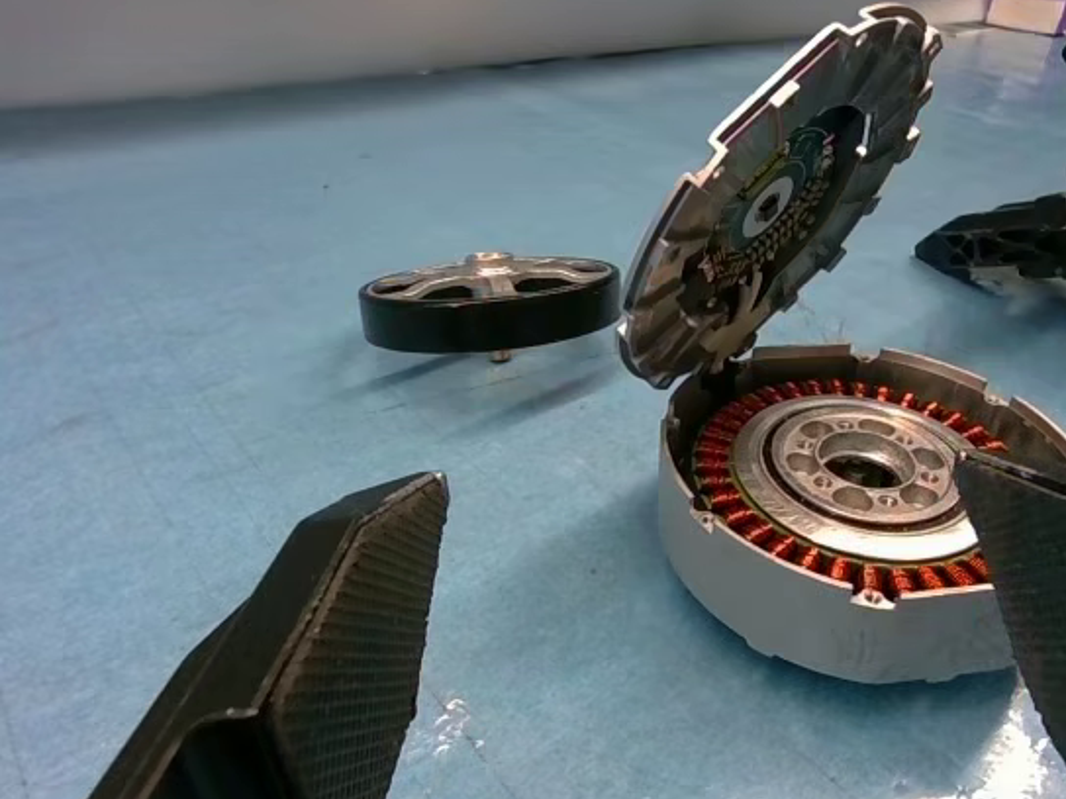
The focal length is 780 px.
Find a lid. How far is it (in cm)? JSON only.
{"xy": [747, 226], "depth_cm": 16.9}
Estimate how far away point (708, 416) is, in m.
0.196
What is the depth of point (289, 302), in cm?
28.7
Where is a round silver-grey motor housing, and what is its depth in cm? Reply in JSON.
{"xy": [833, 480], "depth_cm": 16.8}
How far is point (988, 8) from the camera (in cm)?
93.5
